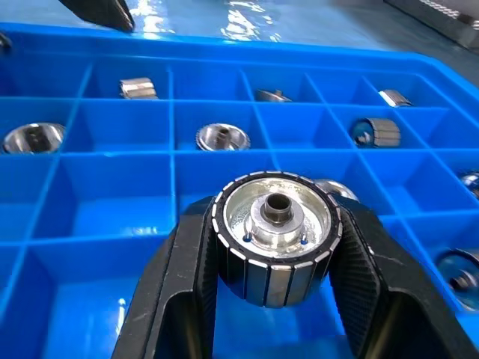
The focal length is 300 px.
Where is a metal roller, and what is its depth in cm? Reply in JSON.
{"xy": [278, 227], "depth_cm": 7.5}
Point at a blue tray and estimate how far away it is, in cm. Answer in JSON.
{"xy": [88, 209], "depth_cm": 15.0}
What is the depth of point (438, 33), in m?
0.523
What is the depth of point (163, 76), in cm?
19.7
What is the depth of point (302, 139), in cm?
20.9
